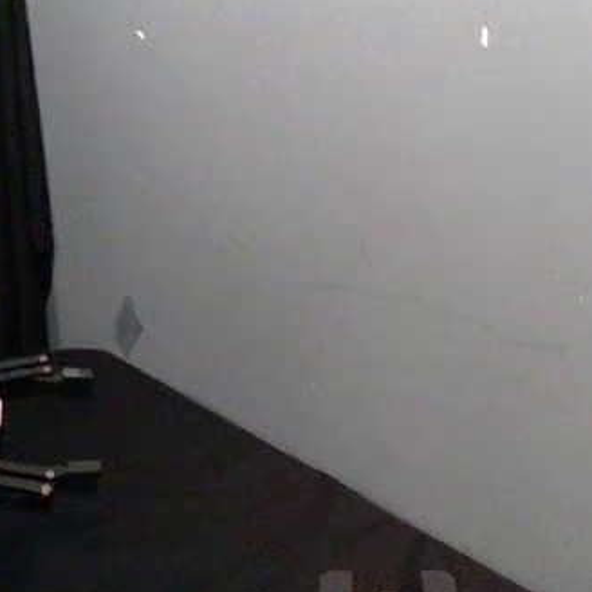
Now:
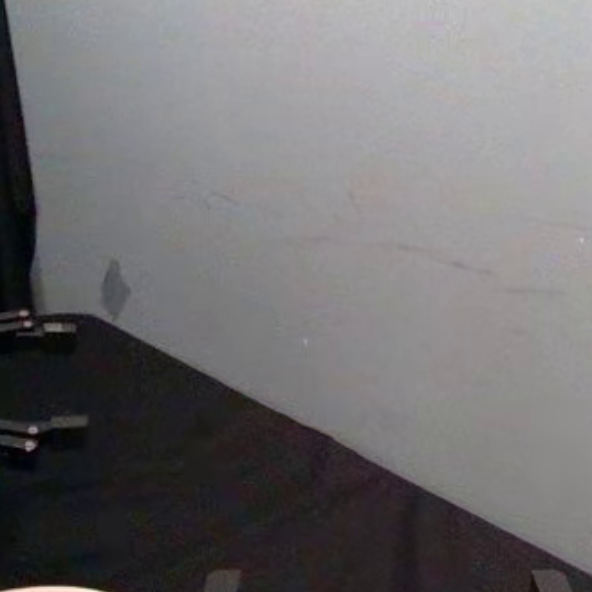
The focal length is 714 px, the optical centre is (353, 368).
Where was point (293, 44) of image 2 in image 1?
[307, 101]
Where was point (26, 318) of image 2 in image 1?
[45, 363]
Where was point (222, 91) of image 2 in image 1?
[239, 142]
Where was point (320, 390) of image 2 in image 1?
[327, 433]
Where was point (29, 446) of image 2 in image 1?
[45, 490]
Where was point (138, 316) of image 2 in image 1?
[151, 354]
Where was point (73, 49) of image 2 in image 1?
[96, 97]
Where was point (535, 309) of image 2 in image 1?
[537, 362]
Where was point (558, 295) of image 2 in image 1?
[559, 349]
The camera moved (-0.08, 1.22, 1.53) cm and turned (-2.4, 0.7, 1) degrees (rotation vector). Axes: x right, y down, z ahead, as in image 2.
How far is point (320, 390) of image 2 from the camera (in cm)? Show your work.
In image 1: (327, 433)
Lens distortion: small
Without the rotation = (327, 433) rotated by (2.4, -0.7, -1) degrees = (319, 403)
Shift in y = 403 - 390 = 13 px
Pixels from centre = 403 - 368 = 35 px
Depth = (focal length * move down - pixels from centre * move ahead) / shift = (714 * 1.22 - 35 * 1.53) / 13 = (871.08 - 53.55) / 13 = 817.53 / 13 = 62.9 cm
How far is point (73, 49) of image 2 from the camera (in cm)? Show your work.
In image 1: (96, 97)
Lens distortion: small
Without the rotation = (96, 97) rotated by (2.4, -0.7, -1) degrees = (77, 66)
Shift in y = 66 - 49 = 17 px
Pixels from centre = 66 - 368 = -302 px
Depth = (focal length * move down - pixels from centre * move ahead) / shift = (714 * 1.22 - (-302) * 1.53) / 17 = (871.08 - (-462.06)) / 17 = 1333.14 / 17 = 78.4 cm
